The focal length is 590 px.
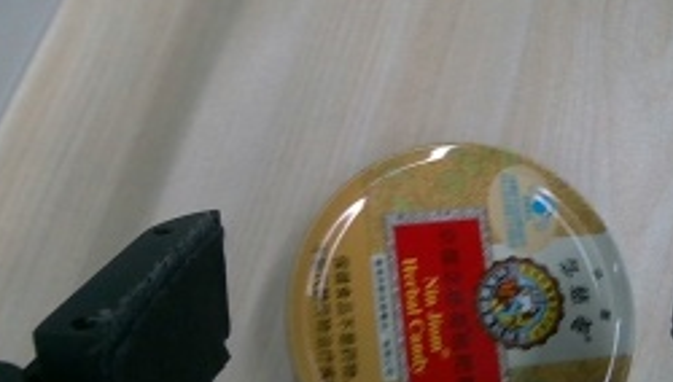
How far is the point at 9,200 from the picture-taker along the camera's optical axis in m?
0.15

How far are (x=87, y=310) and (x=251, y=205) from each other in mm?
79

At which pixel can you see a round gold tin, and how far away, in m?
(458, 318), 0.114 m

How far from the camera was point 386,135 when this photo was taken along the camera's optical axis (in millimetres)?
152

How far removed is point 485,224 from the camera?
0.12 m

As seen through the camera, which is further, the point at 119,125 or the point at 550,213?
the point at 119,125

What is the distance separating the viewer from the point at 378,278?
0.384 feet

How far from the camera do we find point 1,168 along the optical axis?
154 millimetres

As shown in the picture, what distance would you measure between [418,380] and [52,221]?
97 mm

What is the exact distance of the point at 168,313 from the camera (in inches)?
3.05

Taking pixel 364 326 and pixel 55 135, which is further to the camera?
pixel 55 135

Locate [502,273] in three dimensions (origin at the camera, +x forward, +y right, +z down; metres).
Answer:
(0.116, 0.034, 0.017)

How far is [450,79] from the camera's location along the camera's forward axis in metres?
0.16

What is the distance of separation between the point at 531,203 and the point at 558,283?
0.69 inches

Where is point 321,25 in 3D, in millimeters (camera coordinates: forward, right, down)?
(162, -4, -45)

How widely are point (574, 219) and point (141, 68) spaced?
11.6 cm

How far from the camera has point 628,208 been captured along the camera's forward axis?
5.61 inches
